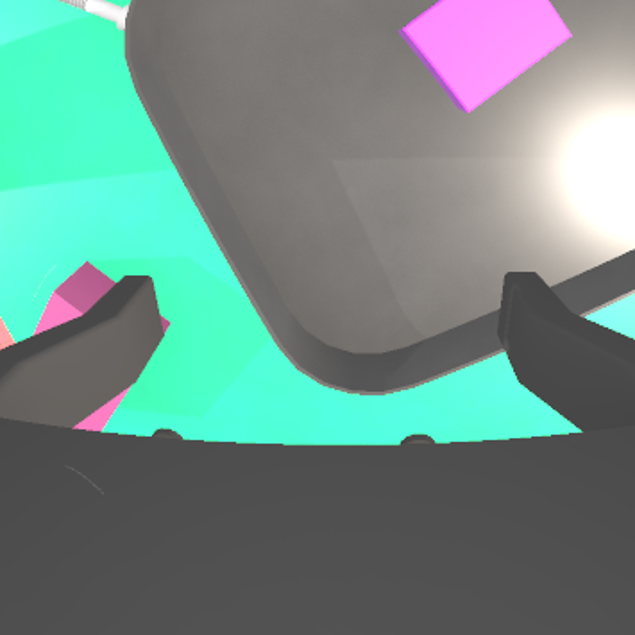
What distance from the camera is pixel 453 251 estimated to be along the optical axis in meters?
0.243

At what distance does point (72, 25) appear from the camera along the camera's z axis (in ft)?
0.659

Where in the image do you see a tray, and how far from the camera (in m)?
(546, 167), 0.220 m

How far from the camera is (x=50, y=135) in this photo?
0.747ft

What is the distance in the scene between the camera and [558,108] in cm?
20.5

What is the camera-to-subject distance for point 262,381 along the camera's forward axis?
0.953 feet

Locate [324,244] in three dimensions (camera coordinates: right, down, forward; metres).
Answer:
(0.003, -0.035, 0.245)

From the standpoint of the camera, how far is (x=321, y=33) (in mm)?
198

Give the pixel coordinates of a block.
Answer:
[485,33]

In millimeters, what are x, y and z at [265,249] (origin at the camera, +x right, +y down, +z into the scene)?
(-26, -33, 248)

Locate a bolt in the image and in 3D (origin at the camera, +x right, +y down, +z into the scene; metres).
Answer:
(86, 2), at (-0.110, -0.140, 0.187)

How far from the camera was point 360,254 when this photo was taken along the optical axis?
24.7 centimetres

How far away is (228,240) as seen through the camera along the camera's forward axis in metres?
0.219
